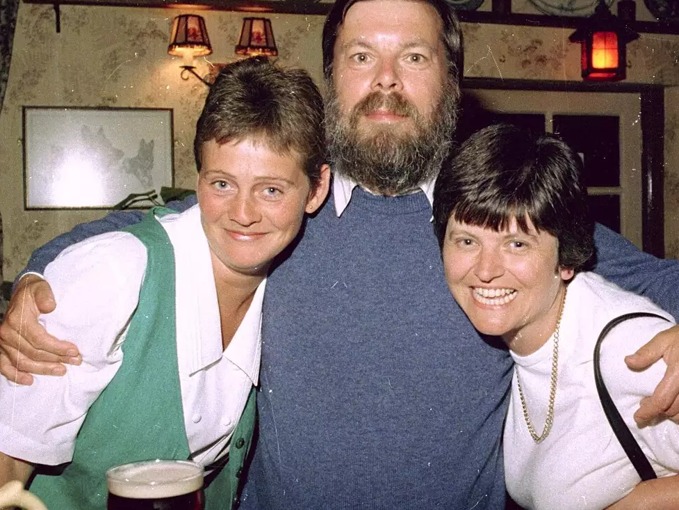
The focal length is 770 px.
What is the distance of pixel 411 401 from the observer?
148 centimetres

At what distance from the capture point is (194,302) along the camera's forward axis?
1368mm

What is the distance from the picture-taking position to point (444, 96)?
5.62 feet

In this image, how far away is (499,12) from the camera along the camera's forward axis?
4430 mm

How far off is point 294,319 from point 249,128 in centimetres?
40

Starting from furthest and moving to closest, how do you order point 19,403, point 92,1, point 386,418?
point 92,1 > point 386,418 > point 19,403

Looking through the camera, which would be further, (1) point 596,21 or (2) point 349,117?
(1) point 596,21

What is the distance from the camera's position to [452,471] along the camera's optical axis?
147 cm

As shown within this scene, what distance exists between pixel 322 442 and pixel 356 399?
4.1 inches

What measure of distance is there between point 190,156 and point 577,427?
11.0 ft

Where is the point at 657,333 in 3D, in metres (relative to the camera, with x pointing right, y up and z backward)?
(0.53, -0.13, -1.25)

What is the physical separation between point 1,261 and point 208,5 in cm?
173

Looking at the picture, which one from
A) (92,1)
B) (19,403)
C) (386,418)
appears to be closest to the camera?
(19,403)

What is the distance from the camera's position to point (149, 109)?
4.24 meters

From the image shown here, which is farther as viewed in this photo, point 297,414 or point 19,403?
point 297,414

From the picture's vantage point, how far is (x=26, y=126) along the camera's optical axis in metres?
4.20

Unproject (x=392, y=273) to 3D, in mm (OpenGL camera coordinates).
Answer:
(108, -37, -1562)

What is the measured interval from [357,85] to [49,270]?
746mm

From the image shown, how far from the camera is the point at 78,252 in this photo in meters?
1.29

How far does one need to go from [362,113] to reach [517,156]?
0.43m

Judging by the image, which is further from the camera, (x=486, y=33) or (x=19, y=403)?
(x=486, y=33)

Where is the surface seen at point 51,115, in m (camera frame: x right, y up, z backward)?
(-1.52, 0.74, -4.21)

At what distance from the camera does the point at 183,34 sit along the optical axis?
398 centimetres
